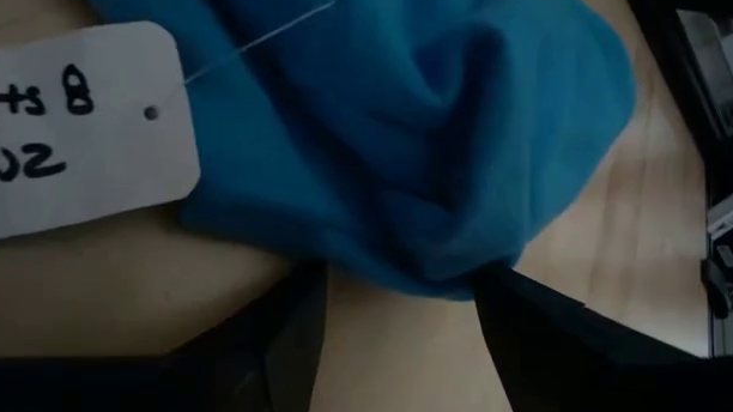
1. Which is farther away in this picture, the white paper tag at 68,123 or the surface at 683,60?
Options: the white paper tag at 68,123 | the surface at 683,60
the surface at 683,60
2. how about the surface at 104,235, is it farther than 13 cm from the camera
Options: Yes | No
No
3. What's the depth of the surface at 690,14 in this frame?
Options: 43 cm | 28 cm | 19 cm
43 cm
